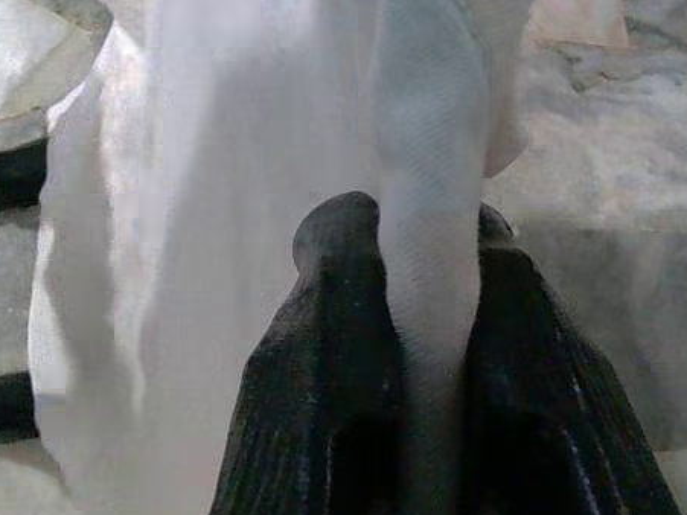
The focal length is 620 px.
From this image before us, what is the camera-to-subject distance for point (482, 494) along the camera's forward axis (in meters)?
0.063

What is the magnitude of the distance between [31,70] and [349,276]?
2.546 ft

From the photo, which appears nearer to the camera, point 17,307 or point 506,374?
point 506,374

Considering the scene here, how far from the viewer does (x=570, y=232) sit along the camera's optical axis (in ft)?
2.788

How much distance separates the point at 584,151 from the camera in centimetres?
87.8

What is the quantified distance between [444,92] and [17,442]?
719 mm

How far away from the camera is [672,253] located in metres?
0.878

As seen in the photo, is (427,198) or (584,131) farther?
(584,131)

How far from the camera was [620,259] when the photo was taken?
33.79 inches

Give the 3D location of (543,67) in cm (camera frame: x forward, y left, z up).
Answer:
(88.9, -29.5, 28.0)

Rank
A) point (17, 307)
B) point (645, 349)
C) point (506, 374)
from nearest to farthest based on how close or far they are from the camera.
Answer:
1. point (506, 374)
2. point (17, 307)
3. point (645, 349)

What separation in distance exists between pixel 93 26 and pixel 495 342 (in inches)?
31.66

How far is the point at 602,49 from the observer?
91.9cm

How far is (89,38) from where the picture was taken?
2.415 feet

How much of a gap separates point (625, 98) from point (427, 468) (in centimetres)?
98.1

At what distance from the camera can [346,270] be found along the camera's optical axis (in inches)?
2.67

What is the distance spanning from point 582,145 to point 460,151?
89.5 centimetres

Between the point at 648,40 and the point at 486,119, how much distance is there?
1046mm

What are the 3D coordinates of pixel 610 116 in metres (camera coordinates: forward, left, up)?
(0.898, -0.397, 0.210)

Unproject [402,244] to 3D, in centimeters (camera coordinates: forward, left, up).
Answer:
(6.4, -0.6, 0.1)

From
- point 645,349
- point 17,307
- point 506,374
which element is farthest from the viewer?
point 645,349

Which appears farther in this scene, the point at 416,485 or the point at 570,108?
the point at 570,108

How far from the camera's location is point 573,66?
902 millimetres
